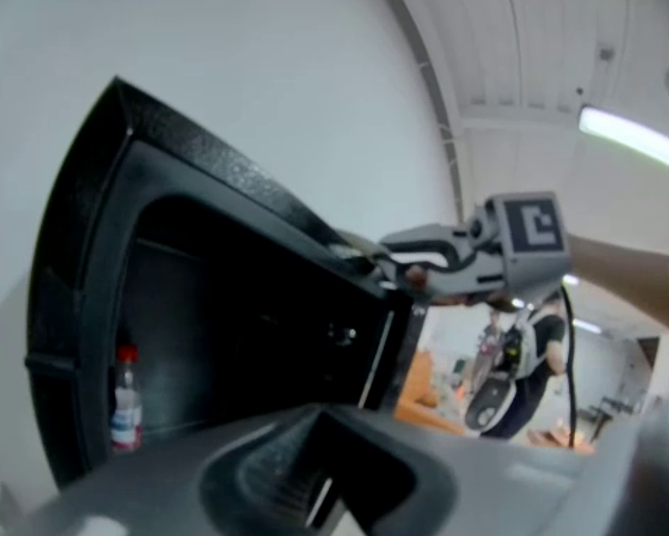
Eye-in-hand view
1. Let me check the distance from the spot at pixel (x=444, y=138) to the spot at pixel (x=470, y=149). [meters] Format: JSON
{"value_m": 0.301}
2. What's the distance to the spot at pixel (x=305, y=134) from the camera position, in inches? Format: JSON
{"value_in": 25.3}
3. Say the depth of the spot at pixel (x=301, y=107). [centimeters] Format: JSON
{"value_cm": 61.2}
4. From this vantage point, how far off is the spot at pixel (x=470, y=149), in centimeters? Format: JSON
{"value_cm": 189.3}
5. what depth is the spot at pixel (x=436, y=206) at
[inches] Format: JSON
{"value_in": 74.1}
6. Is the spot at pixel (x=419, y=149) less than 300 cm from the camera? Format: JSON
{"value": true}
